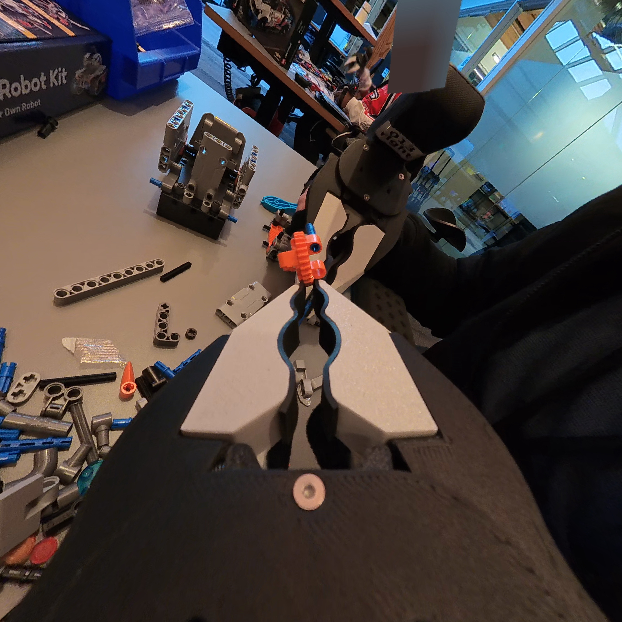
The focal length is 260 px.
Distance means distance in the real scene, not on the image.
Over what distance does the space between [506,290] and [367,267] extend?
0.201 meters

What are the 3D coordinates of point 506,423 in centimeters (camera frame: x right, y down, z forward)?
(18.2, 10.5, 24.4)

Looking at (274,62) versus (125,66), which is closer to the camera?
(125,66)

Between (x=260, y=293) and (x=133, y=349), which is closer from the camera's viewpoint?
(x=133, y=349)

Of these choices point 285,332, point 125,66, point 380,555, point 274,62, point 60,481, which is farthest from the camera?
point 274,62

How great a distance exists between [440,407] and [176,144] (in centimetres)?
28.0

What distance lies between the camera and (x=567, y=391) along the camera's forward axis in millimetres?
218

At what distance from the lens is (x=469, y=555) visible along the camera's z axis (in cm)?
4.2

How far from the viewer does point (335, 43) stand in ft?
13.272

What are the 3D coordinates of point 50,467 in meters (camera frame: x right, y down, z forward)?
(-0.116, 0.070, 0.116)

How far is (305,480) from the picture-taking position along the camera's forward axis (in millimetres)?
51

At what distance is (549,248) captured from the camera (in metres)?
0.285

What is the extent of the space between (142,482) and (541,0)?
5.419 metres

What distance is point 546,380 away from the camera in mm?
232

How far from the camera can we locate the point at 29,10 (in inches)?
8.13

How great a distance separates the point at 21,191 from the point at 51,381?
0.485 feet

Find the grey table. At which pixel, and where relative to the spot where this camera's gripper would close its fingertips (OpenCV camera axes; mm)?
(101, 209), offset (-171, -67, 61)

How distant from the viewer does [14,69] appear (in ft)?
0.594
